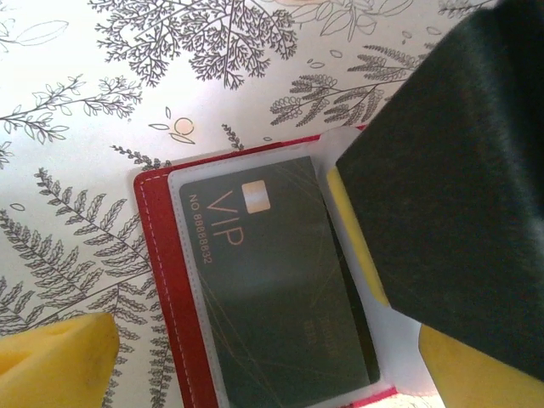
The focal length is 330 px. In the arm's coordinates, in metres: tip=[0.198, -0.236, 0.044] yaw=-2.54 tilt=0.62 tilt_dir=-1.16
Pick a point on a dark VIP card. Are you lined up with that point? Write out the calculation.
Dark VIP card: at (284, 308)
Going straight down, the gripper lands at: (272, 312)
Gap right in the picture ≈ 0.005 m
Gap up in the picture ≈ 0.002 m
Picture right, in the arm's axes = (cos(yaw), sin(yaw)) = (cos(-2.54), sin(-2.54)) = (-0.824, -0.566)
Picture up, in the arm's axes = (-sin(yaw), cos(yaw)) = (0.566, -0.824)
Move = gap right * picture right + gap up * picture up = 0.005 * (-0.824, -0.566) + 0.002 * (0.566, -0.824) = (-0.003, -0.004) m
New position = tip + move = (0.198, -0.236) + (-0.003, -0.004) = (0.195, -0.240) m
Length of the move = sqrt((-0.003)^2 + (-0.004)^2) = 0.005 m
Lined up (within 0.02 m)? 0.005 < 0.02, so yes
